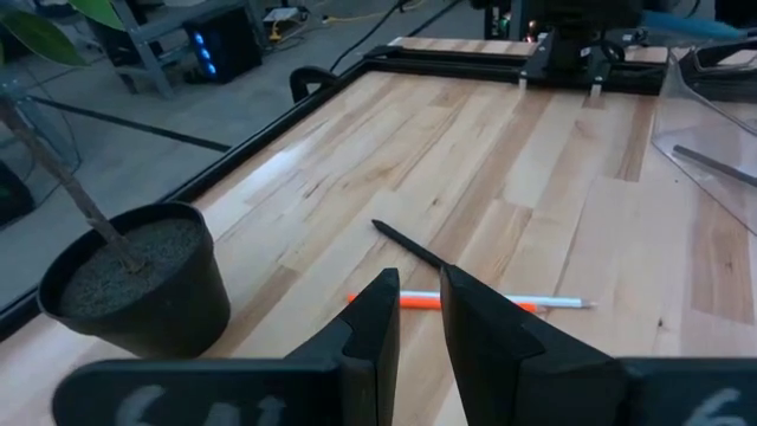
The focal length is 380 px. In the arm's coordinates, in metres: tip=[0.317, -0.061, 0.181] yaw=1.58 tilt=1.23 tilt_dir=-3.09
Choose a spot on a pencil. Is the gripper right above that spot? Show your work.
Pencil: at (421, 302)
Going straight down, the gripper lands: below the image
Error right in the image ≈ 0.004 m
Error up in the image ≈ 0.139 m
Image right, in the arm's axes = (cos(yaw), sin(yaw)) = (cos(1.58), sin(1.58)) = (-0.009, 1.000)
Image up, in the arm's axes = (-sin(yaw), cos(yaw)) = (-1.000, -0.009)
Move = error right × image right + error up × image up = 0.004 × (-0.009, 1.000) + 0.139 × (-1.000, -0.009) = (-0.139, 0.003) m
New position = tip + move = (0.317, -0.061) + (-0.139, 0.003) = (0.178, -0.058) m
Length of the move = √((-0.139)² + 0.003²) = 0.139 m
Lined up (within 0.02 m)? 0.139 ≥ 0.02, so no
